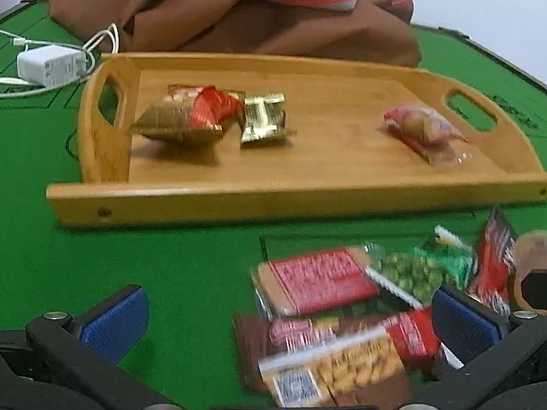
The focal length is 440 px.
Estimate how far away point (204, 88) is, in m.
0.297
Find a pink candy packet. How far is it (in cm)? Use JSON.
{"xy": [425, 127], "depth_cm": 33.5}
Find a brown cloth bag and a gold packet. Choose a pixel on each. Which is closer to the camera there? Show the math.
Brown cloth bag: pixel (249, 7), depth ≈ 43.9 cm
Gold packet: pixel (262, 118), depth ≈ 32.9 cm
Comparison: 32.9 < 43.9
Closer: gold packet
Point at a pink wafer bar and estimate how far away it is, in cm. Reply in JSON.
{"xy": [317, 282], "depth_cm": 21.1}
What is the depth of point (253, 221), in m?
0.257
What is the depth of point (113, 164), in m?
0.253
